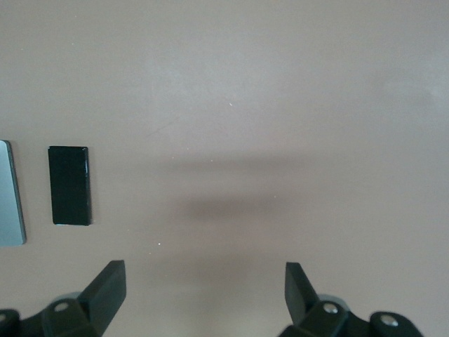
The span of the phone seen at (67, 161) from edge to edge is 0.077 meters.
The overall length of the phone seen at (67, 161) works out to 0.156 meters.
The image puts the phone seen at (67, 161) at a depth of 0.522 meters.
